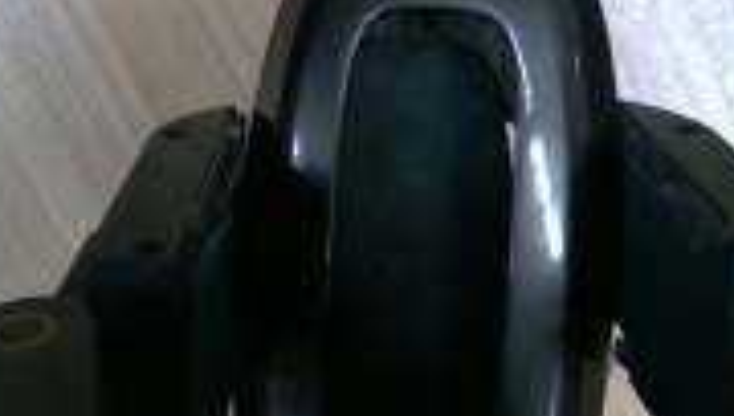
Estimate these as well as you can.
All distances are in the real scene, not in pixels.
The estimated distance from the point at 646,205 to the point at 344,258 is 2.8 cm.
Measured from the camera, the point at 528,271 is 8.3 cm away.
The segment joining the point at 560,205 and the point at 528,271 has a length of 0.7 cm.
